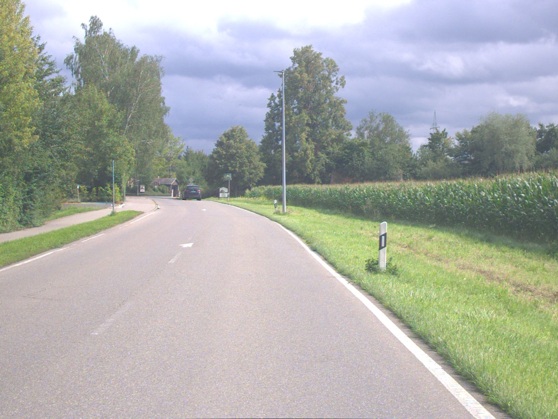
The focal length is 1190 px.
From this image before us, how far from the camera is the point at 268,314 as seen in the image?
14.4 meters

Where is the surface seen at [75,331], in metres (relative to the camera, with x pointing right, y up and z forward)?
(-2.13, -1.27, 12.47)

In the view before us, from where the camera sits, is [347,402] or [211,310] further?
[211,310]

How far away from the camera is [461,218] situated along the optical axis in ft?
159

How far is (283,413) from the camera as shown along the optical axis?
26.4ft

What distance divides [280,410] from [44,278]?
12510 mm

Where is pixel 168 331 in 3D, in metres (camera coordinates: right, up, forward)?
(-1.16, -1.27, 12.50)

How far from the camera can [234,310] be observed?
1483 centimetres

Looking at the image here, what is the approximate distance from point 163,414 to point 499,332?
17.7 ft

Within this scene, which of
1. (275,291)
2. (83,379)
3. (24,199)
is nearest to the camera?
(83,379)

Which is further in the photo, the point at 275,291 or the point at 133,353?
the point at 275,291

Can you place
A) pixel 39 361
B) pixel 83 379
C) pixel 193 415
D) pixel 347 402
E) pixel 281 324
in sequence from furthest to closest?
pixel 281 324 → pixel 39 361 → pixel 83 379 → pixel 347 402 → pixel 193 415

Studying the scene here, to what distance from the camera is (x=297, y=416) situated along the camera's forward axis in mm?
7996

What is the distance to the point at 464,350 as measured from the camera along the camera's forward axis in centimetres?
1061

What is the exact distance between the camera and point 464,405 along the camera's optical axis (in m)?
8.52

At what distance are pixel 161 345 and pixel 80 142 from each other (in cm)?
4961

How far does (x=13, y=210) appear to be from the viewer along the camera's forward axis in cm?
5031

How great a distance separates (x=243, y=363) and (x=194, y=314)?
4.07m

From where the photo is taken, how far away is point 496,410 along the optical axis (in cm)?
825

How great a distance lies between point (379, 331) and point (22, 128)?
32853 millimetres

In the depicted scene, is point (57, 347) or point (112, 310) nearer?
point (57, 347)

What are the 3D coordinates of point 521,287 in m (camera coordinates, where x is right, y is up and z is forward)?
(4.04, -1.29, 19.88)

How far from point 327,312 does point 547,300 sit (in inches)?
156
